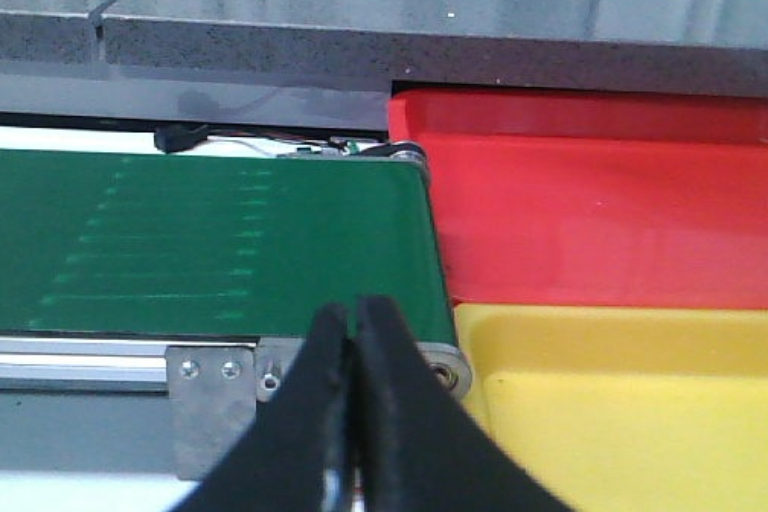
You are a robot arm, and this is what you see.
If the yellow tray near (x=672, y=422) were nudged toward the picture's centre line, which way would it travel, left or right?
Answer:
Left
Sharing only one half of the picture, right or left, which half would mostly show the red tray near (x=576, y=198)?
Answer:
Right
